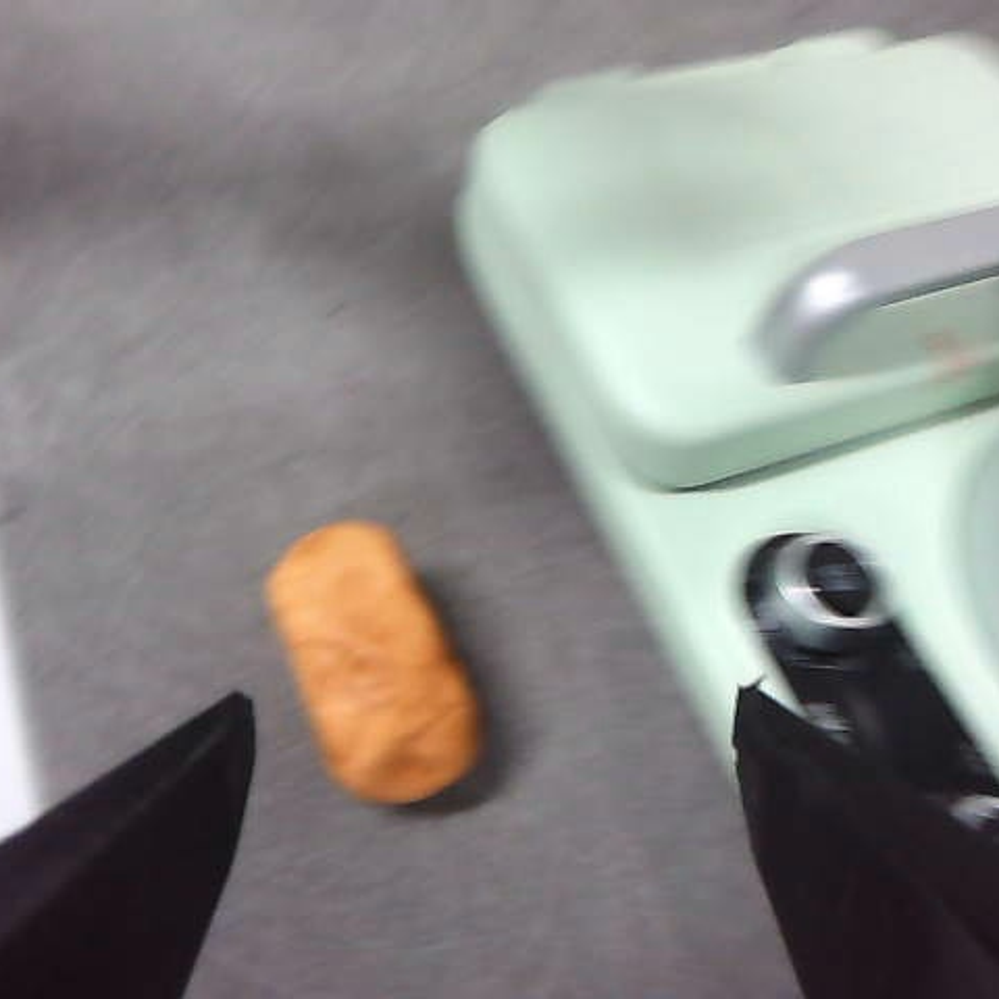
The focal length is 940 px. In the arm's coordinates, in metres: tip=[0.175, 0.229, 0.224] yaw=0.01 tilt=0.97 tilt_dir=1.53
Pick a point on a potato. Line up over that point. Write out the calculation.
Potato: at (375, 658)
Spot straight below the gripper: (436, 959)
Gap right in the image ~ -0.024 m
Gap up in the image ~ 0.077 m
Image right, in the arm's axes = (cos(yaw), sin(yaw)) = (cos(0.01), sin(0.01)) = (1.000, 0.010)
Image up, in the arm's axes = (-sin(yaw), cos(yaw)) = (-0.010, 1.000)
Move = gap right * image right + gap up * image up = -0.024 * (1.000, 0.010) + 0.077 * (-0.010, 1.000) = (-0.025, 0.077) m
Goal = tip + move = (0.175, 0.229) + (-0.025, 0.077) = (0.150, 0.306) m
Length of the move = sqrt((-0.025)**2 + 0.077**2) = 0.081 m
Lined up before moving (within 0.02 m)? 0.081 >= 0.02, so no
